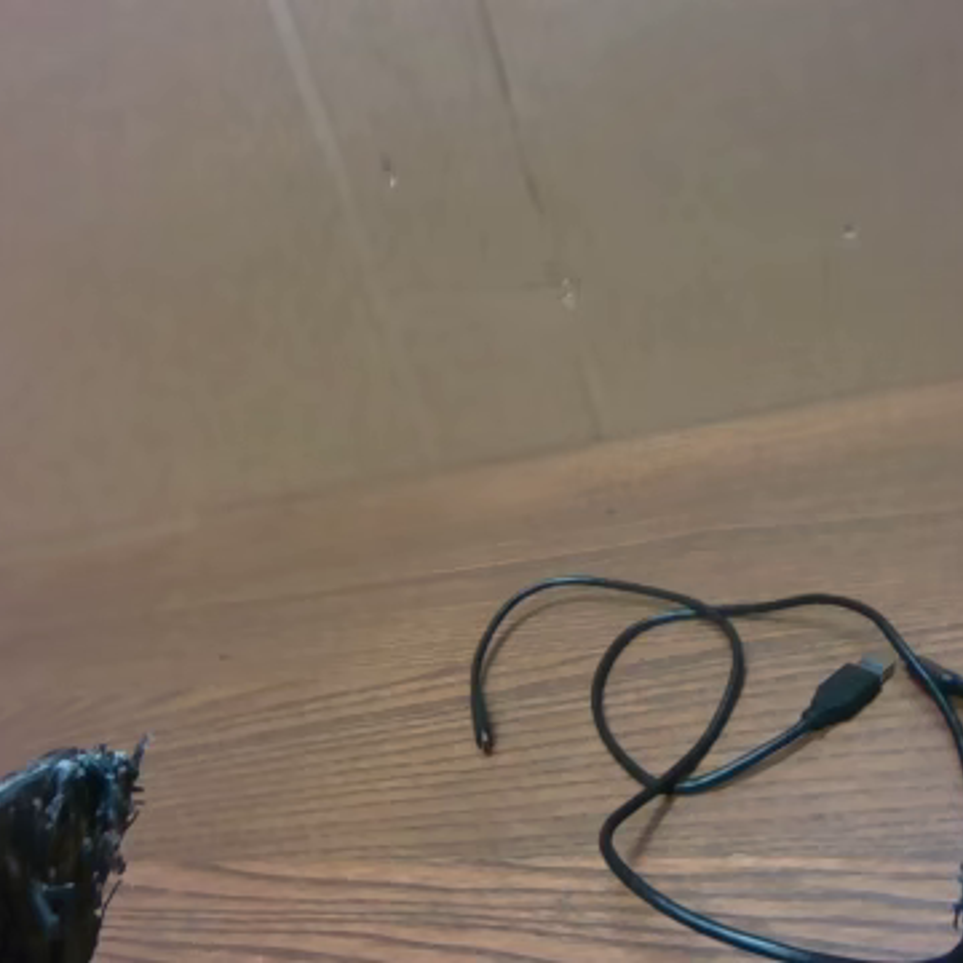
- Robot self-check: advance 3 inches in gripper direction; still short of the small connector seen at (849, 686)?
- Yes
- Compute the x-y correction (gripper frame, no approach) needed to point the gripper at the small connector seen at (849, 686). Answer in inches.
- Move the gripper 5 inches right and 6 inches down.
